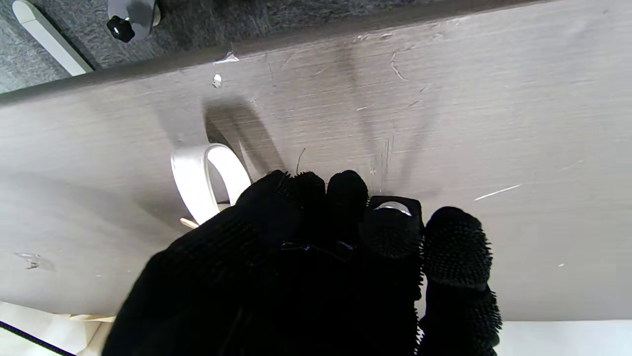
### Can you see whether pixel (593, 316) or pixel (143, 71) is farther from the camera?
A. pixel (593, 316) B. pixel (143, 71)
A.

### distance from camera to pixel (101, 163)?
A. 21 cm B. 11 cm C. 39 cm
A.

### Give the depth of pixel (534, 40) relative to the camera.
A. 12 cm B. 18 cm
A.

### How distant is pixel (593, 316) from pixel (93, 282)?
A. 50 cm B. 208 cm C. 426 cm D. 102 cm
D.

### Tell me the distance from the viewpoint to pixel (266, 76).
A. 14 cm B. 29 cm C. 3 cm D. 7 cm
A.

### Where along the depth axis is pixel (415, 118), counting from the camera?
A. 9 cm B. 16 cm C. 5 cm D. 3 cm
B.

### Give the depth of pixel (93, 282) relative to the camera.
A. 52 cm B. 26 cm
A.

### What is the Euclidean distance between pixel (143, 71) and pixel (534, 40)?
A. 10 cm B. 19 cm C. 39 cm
B.

